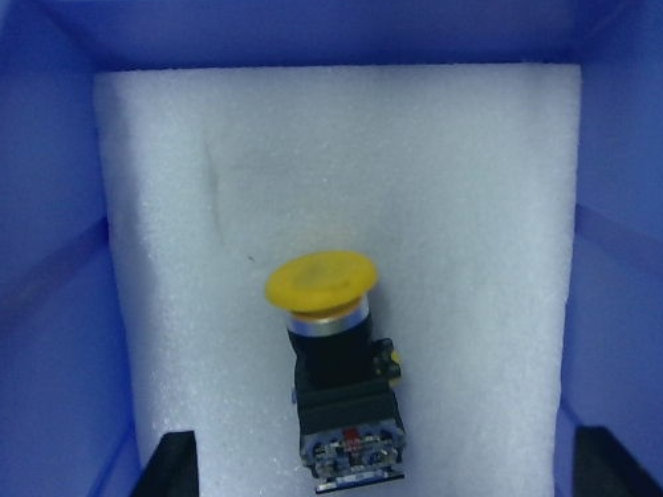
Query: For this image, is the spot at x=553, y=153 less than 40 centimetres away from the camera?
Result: yes
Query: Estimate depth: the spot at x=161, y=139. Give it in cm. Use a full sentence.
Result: From where the picture was taken, the spot at x=161, y=139 is about 21.7 centimetres away.
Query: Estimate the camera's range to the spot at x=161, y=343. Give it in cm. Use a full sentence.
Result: Measured from the camera, the spot at x=161, y=343 is 23.4 centimetres away.
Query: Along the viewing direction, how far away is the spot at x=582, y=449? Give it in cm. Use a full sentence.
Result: The distance between the lens and the spot at x=582, y=449 is 14.0 centimetres.
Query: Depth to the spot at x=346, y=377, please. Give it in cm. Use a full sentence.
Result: The range from the camera to the spot at x=346, y=377 is 21.0 centimetres.
